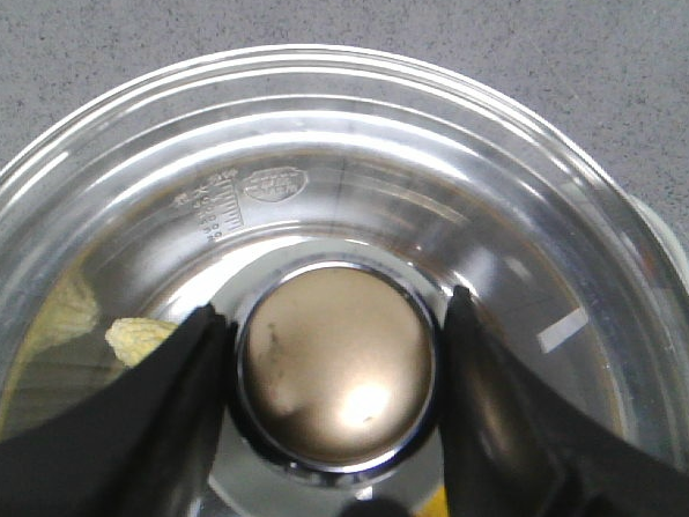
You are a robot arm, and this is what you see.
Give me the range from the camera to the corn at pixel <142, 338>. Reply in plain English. The corn at pixel <142, 338> lies at roughly 24.0cm from the camera.
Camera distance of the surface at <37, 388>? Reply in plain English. The surface at <37, 388> lies at roughly 20.6cm from the camera.
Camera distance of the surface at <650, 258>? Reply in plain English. The distance from the camera to the surface at <650, 258> comes out to 20.1cm.
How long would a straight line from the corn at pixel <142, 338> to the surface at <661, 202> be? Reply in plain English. The straight-line distance between the corn at pixel <142, 338> and the surface at <661, 202> is 33.4cm.
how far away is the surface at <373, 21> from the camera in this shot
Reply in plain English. Measured from the camera, the surface at <373, 21> is 43.0cm away.
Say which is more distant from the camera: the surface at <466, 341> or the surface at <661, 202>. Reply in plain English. Comparing how far the surface at <466, 341> and the surface at <661, 202> are from the camera, the farther is the surface at <661, 202>.
